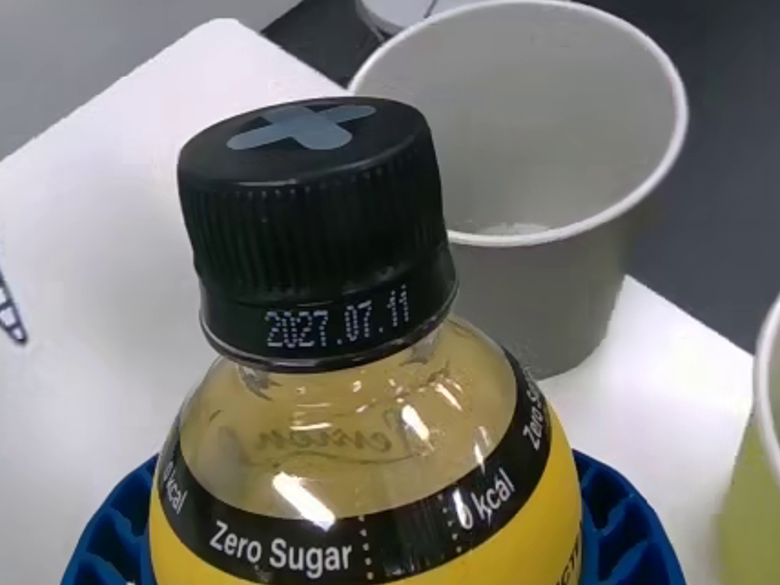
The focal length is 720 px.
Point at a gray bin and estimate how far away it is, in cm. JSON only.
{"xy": [542, 159], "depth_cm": 59.5}
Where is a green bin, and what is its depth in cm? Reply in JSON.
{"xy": [775, 460], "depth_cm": 28.7}
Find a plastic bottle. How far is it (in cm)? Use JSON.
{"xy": [358, 496], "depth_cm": 10.0}
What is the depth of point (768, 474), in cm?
29.8
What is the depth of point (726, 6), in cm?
181.7
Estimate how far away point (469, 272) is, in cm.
41.6
